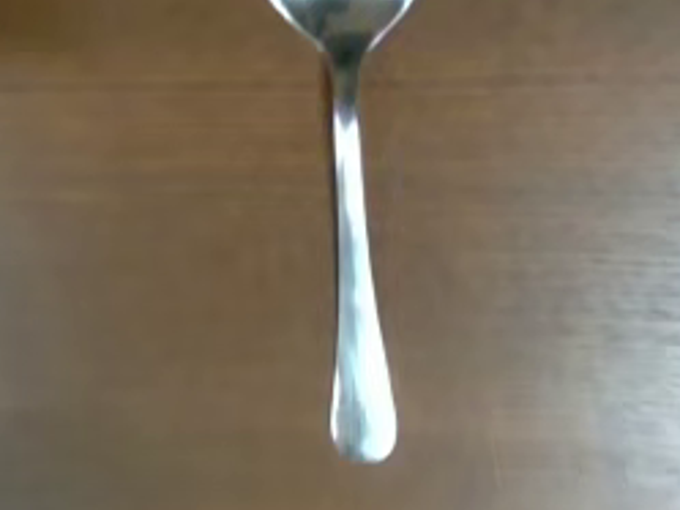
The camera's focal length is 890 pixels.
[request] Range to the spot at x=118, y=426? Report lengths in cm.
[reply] 29.0 centimetres
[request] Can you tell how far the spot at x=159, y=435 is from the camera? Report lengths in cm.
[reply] 29.1 centimetres
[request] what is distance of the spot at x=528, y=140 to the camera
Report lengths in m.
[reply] 0.229 metres
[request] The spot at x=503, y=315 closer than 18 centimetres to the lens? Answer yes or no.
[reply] no
